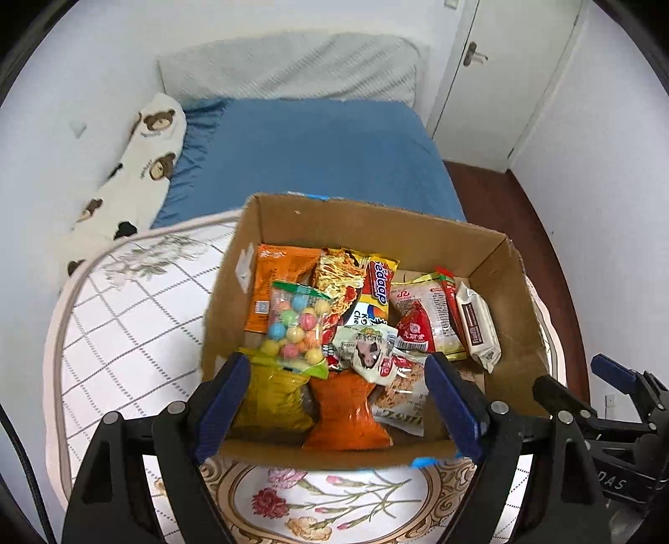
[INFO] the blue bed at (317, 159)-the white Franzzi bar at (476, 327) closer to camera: the white Franzzi bar
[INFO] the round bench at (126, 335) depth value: 0.236 m
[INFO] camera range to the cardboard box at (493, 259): 0.322 m
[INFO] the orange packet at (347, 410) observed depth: 0.217 m
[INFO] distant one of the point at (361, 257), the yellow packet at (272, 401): the point at (361, 257)
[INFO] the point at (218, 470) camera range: 0.202 m
